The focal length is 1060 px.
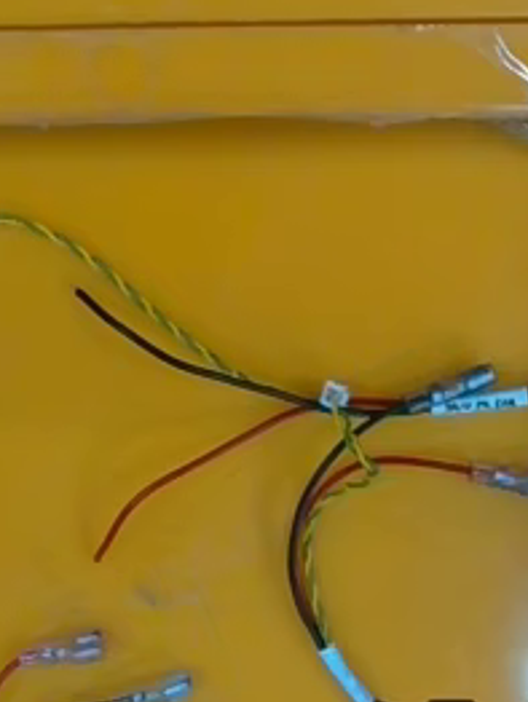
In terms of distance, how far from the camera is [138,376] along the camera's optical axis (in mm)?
256

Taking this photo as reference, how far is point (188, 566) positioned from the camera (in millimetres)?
276

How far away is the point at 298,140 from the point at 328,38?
68 millimetres

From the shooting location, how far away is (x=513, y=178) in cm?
25.0

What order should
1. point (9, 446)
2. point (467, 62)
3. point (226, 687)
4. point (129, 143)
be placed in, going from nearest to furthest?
point (467, 62), point (129, 143), point (9, 446), point (226, 687)

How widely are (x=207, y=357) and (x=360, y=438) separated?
4.3 centimetres

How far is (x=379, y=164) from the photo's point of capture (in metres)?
0.245

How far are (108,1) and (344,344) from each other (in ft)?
0.382

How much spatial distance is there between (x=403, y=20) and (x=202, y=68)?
34 mm

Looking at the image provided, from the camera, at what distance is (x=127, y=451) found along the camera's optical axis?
0.862 feet

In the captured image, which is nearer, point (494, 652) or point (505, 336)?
point (505, 336)

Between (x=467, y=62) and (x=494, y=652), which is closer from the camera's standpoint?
(x=467, y=62)

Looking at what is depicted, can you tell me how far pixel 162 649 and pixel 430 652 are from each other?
0.069m

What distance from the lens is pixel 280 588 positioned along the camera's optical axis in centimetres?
28.0

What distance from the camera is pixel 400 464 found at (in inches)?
10.68

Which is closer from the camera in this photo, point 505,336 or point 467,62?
point 467,62

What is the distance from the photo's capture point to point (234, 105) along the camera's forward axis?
175 millimetres

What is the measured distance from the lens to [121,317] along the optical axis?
0.251 meters

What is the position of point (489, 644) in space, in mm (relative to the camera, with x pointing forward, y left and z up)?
(292, -57, -74)

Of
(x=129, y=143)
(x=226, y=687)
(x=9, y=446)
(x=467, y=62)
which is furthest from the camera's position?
(x=226, y=687)

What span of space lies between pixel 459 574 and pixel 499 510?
2.0cm

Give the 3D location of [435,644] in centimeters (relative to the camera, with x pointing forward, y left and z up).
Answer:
(29.0, -4.3, -7.4)

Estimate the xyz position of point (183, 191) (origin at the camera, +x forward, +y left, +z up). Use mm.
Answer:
(242, 19, 37)
